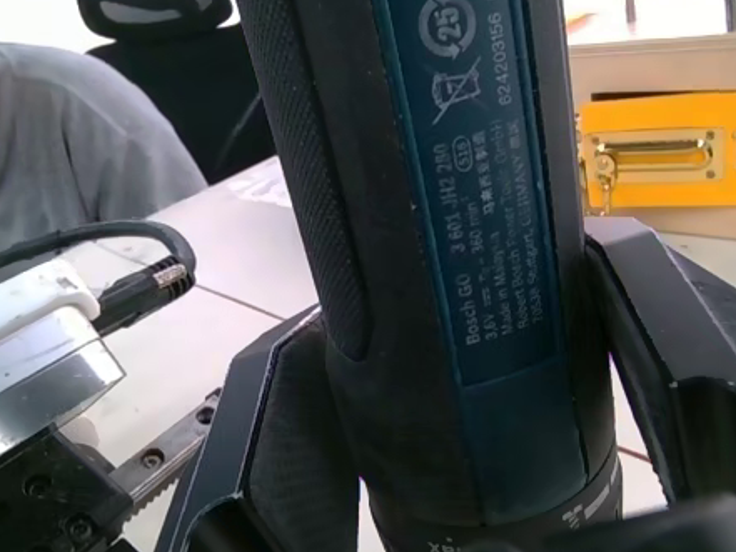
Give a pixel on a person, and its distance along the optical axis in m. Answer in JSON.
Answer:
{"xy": [25, 145], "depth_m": 0.860}

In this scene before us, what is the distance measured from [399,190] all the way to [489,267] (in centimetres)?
1.3

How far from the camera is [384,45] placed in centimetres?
6.1

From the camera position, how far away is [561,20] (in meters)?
0.066

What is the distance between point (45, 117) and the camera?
84.9 centimetres

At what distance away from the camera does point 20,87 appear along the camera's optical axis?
844 mm

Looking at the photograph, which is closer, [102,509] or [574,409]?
[574,409]

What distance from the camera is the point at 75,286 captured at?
13.6 cm

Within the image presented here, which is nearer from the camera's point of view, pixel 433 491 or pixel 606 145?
pixel 433 491

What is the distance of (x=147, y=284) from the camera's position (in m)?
0.162

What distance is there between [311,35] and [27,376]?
97 mm

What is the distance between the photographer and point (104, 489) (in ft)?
0.481

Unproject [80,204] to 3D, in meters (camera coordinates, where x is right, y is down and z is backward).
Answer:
(-0.380, -0.096, -0.879)

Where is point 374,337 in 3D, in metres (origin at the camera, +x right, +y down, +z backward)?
(0.001, 0.007, -0.072)

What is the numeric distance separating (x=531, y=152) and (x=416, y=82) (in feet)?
0.048

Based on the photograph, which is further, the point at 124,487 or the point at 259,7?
the point at 124,487

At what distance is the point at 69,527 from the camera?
142 millimetres

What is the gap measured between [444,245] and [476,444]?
0.025 m
